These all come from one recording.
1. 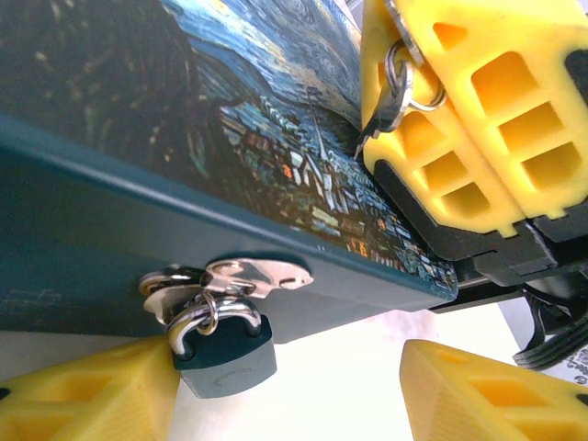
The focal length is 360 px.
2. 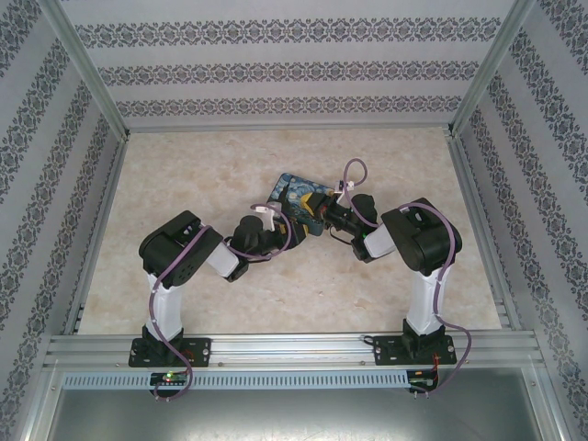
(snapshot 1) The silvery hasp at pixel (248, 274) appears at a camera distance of 0.064 m.
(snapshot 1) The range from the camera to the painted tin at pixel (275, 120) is 0.071 m.
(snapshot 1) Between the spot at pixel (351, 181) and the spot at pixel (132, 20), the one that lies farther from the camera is the spot at pixel (351, 181).
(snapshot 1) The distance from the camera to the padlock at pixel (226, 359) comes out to 0.081 m.
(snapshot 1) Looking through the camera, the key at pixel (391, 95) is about 0.077 m away.
